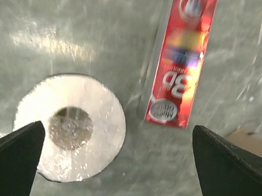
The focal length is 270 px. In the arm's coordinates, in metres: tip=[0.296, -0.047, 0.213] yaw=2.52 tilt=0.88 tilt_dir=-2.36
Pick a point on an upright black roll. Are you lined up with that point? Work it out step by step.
Upright black roll: pixel (70, 126)
Going straight down, the gripper lands at: (101, 114)
Error right in the image: about -0.028 m
Error up in the image: about -0.011 m
Image right, in the arm's axes = (cos(yaw), sin(yaw)) = (cos(2.52), sin(2.52)) = (-0.813, 0.582)
Image up, in the arm's axes = (-sin(yaw), cos(yaw)) = (-0.582, -0.813)
Move = error right * image right + error up * image up = -0.028 * (-0.813, 0.582) + (-0.011) * (-0.582, -0.813) = (0.029, -0.007) m
Goal = tip + move = (0.296, -0.047) + (0.029, -0.007) = (0.325, -0.054) m
Distance to move = sqrt(0.029^2 + (-0.007)^2) = 0.030 m
Lined up (within 0.02 m)? 0.030 >= 0.02, so no
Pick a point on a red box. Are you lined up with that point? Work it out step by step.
Red box: pixel (183, 71)
Going straight down, the gripper lands at: (101, 114)
Error right in the image: about 0.105 m
Error up in the image: about 0.046 m
Image right, in the arm's axes = (cos(yaw), sin(yaw)) = (cos(2.52), sin(2.52)) = (-0.813, 0.582)
Image up, in the arm's axes = (-sin(yaw), cos(yaw)) = (-0.582, -0.813)
Move = error right * image right + error up * image up = 0.105 * (-0.813, 0.582) + 0.046 * (-0.582, -0.813) = (-0.112, 0.024) m
Goal = tip + move = (0.296, -0.047) + (-0.112, 0.024) = (0.184, -0.023) m
Distance to move = sqrt((-0.112)^2 + 0.024^2) = 0.115 m
Lined up (within 0.02 m)? 0.115 >= 0.02, so no
